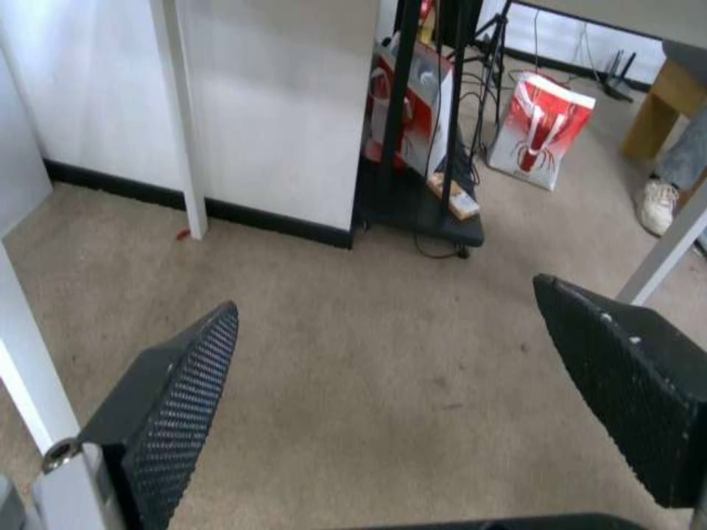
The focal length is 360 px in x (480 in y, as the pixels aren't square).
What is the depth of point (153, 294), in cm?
85.2
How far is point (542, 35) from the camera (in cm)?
251.5
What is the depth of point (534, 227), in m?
1.313
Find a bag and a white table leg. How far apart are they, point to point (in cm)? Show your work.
Bag: pixel (546, 115), depth ≈ 135.2 cm
White table leg: pixel (688, 225), depth ≈ 81.6 cm
Difference in the image plane ≈ 36.9 cm
Depth difference = 135.2 − 81.6 = 53.6 cm
Distance = √(difference in the image plane² + depth difference²) = √(36.9² + 53.6²) = 65.1 cm
